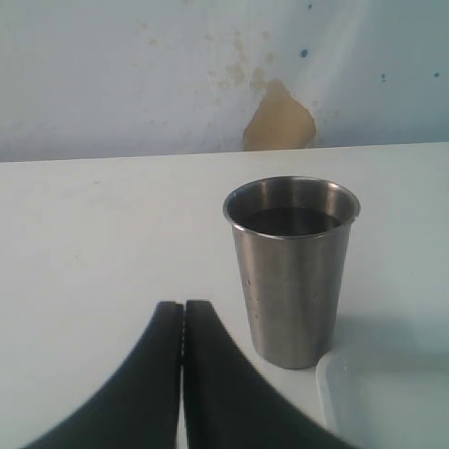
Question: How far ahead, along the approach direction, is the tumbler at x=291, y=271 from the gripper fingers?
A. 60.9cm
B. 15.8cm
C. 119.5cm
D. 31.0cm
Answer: B

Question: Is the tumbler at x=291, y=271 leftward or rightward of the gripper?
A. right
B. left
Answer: A

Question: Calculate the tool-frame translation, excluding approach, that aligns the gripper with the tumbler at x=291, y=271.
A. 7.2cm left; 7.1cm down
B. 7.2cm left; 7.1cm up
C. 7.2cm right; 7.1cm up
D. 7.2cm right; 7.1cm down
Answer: D

